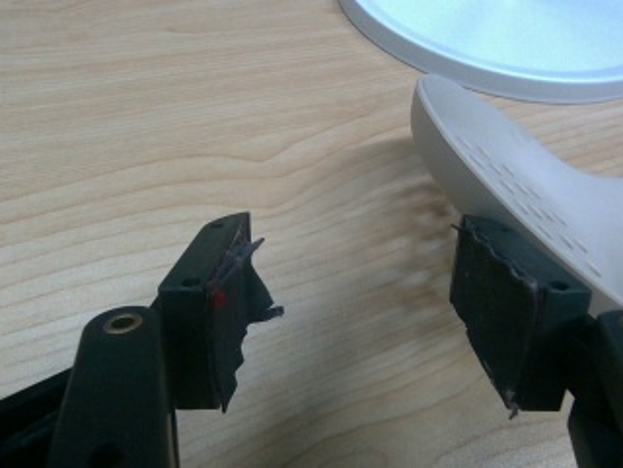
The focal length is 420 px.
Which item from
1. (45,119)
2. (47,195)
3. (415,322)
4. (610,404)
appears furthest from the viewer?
(45,119)

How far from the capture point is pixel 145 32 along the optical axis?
23.0cm

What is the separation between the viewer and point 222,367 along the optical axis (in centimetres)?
7.8

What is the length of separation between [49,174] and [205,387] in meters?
0.137

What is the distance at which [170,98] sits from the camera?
19.9 centimetres

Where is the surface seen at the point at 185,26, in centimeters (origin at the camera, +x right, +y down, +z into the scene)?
(-7.0, -11.6, 23.5)

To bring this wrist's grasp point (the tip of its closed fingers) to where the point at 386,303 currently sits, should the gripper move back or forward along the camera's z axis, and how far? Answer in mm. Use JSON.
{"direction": "forward", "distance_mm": 31}

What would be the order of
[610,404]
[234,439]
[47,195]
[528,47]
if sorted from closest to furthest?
1. [610,404]
2. [234,439]
3. [47,195]
4. [528,47]

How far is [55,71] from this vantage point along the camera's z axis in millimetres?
207

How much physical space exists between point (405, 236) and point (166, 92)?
131 mm

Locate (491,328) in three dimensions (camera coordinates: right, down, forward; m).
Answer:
(0.036, 0.019, 0.084)

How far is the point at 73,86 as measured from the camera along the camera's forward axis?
20.0 cm

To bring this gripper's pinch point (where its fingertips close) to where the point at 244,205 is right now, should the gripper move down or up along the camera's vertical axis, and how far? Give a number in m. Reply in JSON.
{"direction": "up", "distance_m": 0.019}

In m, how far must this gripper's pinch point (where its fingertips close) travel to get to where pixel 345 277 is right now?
0.037

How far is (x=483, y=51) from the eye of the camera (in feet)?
0.707

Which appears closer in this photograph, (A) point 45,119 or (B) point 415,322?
(B) point 415,322

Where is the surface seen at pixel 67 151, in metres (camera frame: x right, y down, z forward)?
(-0.102, -0.035, 0.177)

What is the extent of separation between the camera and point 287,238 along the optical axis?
0.518ft

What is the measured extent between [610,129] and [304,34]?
165mm

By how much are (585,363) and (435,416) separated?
0.066 metres

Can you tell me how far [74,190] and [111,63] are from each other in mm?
84

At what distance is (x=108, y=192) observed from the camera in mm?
165

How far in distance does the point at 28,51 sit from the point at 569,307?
0.258 metres

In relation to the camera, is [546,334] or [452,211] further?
[452,211]

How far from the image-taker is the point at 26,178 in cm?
16.7

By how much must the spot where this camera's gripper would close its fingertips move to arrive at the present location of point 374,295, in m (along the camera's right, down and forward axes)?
(0.011, 0.014, 0.033)
